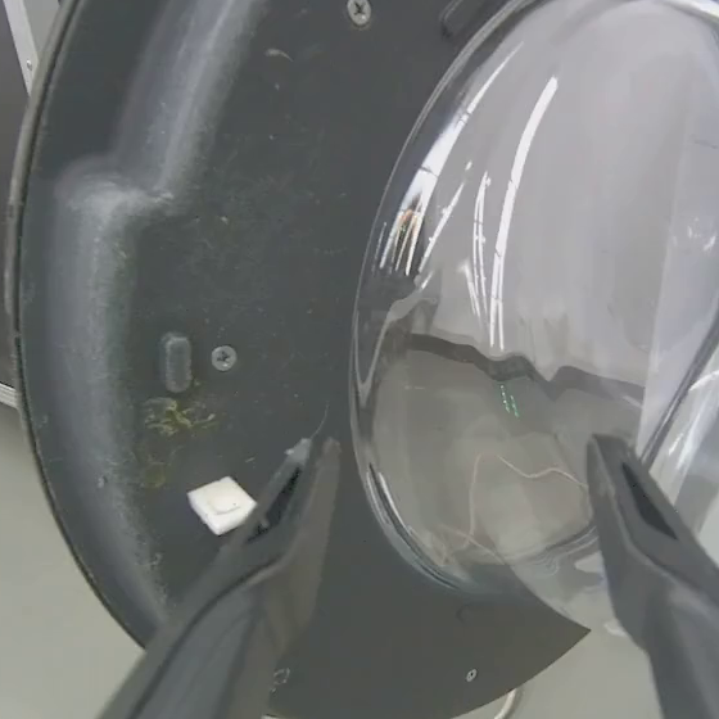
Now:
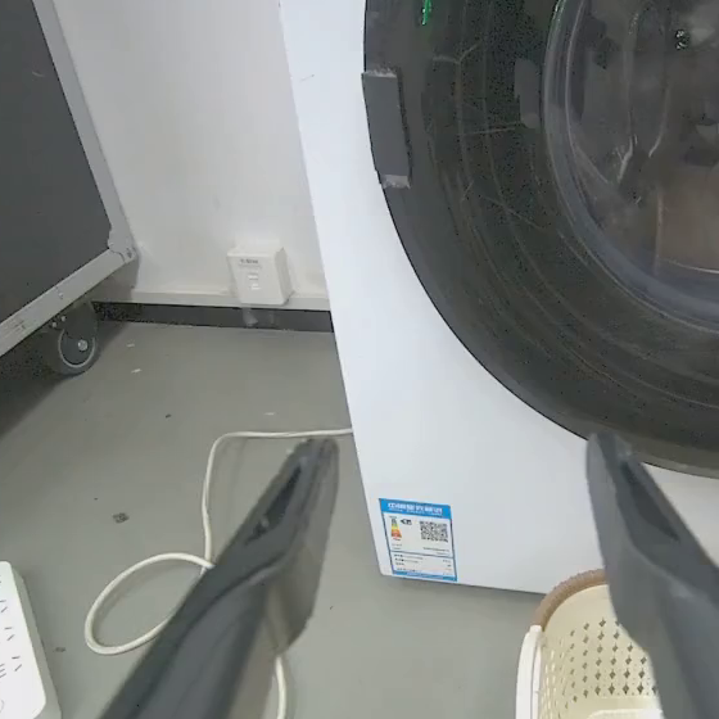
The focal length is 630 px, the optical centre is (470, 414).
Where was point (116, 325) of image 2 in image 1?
[408, 354]
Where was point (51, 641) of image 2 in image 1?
hidden
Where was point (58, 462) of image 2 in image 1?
hidden
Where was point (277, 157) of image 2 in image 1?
hidden
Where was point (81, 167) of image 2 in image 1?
hidden
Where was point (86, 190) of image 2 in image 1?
hidden
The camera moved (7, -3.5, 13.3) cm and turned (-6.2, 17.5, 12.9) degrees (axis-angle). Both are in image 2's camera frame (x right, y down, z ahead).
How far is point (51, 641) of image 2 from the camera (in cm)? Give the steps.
Same point in image 1: hidden, so can't triangulate
Estimated depth ~ 65.9 cm
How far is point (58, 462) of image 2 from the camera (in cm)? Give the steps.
Same point in image 1: hidden, so can't triangulate
Estimated depth ~ 90.8 cm
